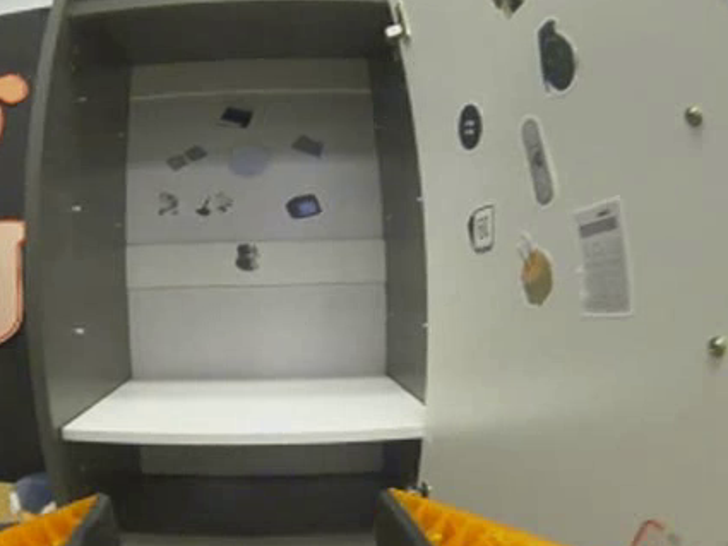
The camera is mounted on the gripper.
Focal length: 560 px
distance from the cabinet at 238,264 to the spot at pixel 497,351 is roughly 49.8 cm
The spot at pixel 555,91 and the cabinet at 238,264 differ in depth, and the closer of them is the spot at pixel 555,91.
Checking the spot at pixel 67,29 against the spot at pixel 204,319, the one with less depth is the spot at pixel 67,29.
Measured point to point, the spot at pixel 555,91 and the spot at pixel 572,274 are 11.0 cm apart.
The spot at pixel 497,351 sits 36.8 cm from the camera.
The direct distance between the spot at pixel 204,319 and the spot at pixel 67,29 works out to 48.6 cm.
